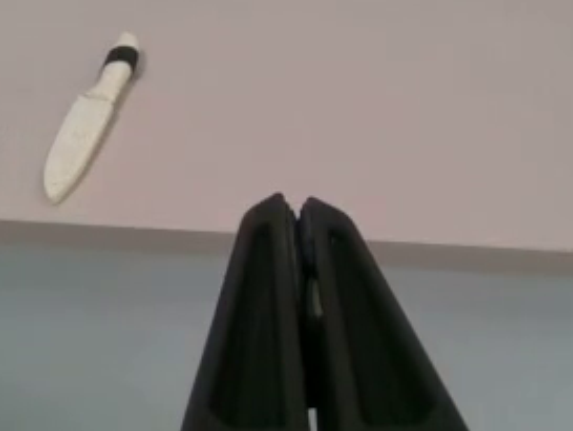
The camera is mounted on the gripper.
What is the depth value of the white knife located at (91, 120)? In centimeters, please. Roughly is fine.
41 cm
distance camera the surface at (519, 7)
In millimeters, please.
574 mm
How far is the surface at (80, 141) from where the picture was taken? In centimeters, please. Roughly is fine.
39 cm
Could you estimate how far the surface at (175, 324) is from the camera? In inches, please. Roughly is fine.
17 in
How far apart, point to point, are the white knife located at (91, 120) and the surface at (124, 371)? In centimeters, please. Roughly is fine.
17 cm
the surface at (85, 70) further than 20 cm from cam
Yes
